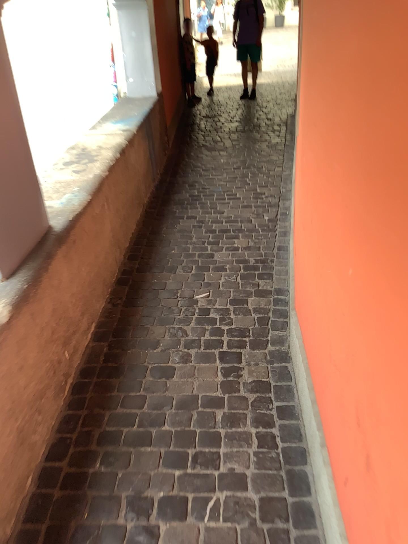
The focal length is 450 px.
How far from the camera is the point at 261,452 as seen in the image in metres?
1.64

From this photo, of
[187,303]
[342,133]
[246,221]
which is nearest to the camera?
[342,133]

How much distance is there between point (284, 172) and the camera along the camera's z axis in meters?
4.28

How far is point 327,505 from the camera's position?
138 centimetres

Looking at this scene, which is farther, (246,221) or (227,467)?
(246,221)

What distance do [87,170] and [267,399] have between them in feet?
5.57

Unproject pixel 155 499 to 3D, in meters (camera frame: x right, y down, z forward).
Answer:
(-0.16, 0.78, 1.51)

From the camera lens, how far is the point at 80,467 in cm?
164

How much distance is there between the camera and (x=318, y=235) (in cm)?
145

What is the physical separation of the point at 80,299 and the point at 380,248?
1.60 metres

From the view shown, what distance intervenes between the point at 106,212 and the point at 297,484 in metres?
1.78

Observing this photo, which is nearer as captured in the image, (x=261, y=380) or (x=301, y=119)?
(x=301, y=119)

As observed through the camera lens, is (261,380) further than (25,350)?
Yes

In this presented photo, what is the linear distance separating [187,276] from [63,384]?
3.48 feet

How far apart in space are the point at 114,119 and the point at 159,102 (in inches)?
34.8

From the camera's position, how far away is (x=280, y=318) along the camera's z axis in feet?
7.61

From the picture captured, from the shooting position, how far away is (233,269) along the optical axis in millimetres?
2766

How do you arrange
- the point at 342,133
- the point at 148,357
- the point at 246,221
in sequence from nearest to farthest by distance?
the point at 342,133 → the point at 148,357 → the point at 246,221

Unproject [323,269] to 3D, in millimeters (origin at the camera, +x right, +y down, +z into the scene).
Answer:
(369, 12, 1387)

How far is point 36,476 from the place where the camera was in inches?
63.4

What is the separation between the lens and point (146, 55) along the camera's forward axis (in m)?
4.51

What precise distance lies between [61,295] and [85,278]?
314 mm

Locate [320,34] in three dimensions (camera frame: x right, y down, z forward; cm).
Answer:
(34, -68, 132)
